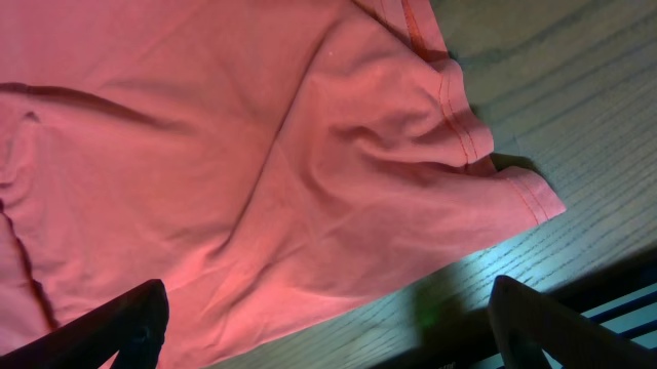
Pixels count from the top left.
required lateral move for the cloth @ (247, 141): left
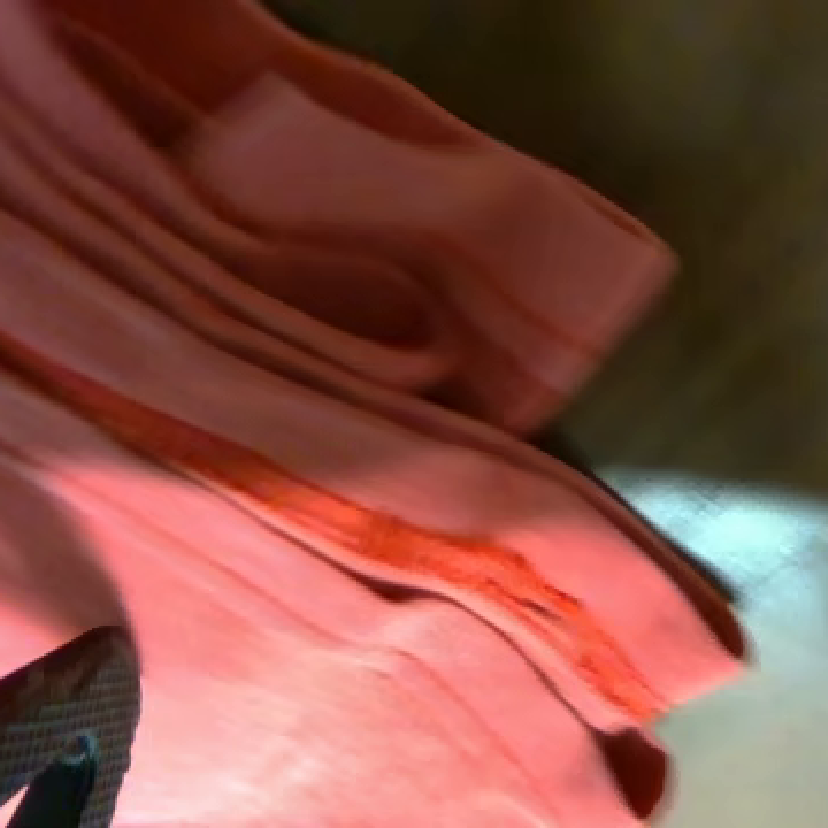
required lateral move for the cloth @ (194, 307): left
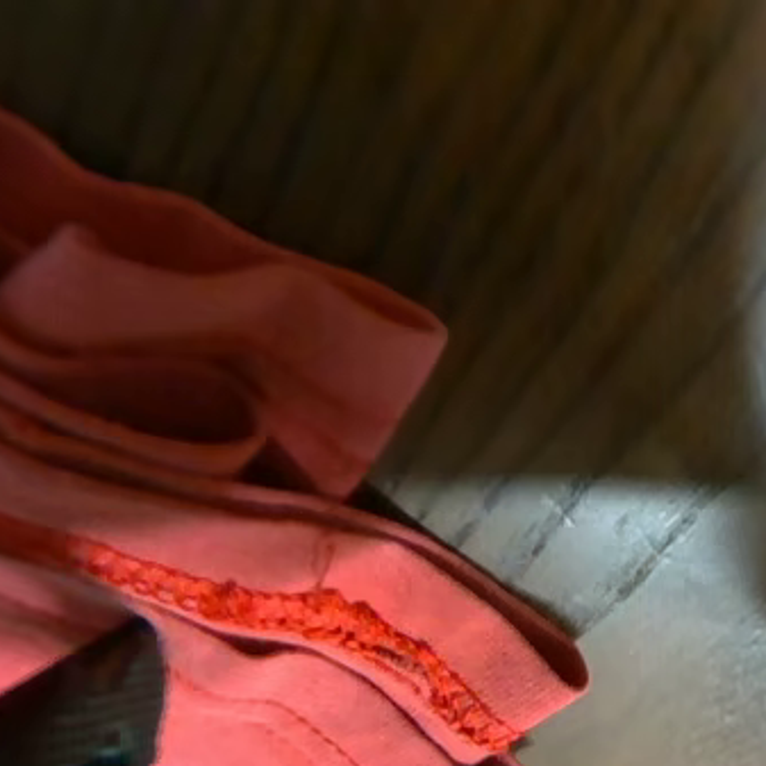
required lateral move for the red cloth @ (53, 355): left
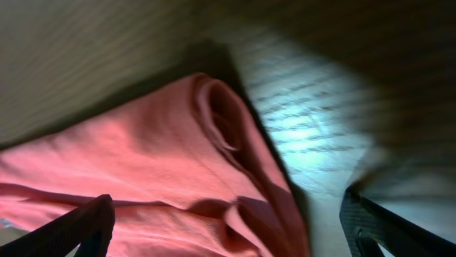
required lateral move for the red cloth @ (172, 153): left
